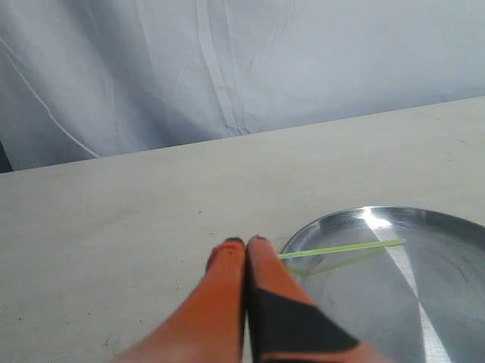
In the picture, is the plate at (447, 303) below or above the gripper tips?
Below.
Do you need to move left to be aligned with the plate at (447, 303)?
No
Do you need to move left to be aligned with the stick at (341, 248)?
No
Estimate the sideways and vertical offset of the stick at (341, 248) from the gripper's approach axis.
4.1 in right and 5.9 in down.
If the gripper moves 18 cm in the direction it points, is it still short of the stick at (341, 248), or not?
Yes
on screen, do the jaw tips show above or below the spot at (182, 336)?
Above.
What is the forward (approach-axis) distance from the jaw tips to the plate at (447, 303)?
6.6 in forward.
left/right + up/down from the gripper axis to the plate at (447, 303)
7.1 in right and 6.2 in down.
